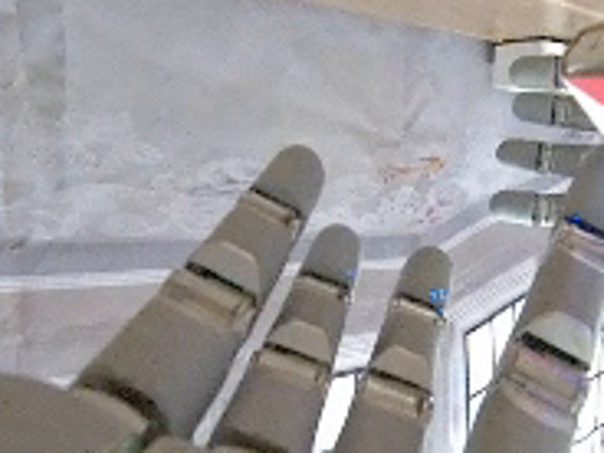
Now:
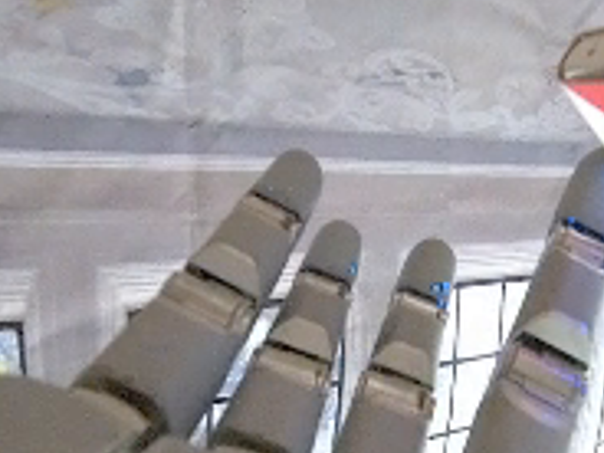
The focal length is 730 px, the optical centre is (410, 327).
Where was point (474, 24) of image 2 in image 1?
[306, 131]
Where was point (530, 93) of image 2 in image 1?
[367, 192]
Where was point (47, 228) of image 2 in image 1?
out of view
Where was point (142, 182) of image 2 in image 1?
out of view
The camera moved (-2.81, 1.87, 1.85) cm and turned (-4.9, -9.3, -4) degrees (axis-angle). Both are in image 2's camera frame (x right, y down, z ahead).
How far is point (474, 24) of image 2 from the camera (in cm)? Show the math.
Match in image 1: (306, 131)
Lens distortion: small, but non-square pixels can throw off triangulation
Depth: about 61.2 cm
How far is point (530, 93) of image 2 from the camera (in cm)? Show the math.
Match in image 1: (367, 192)
Lens distortion: small, but non-square pixels can throw off triangulation
Depth: about 66.7 cm
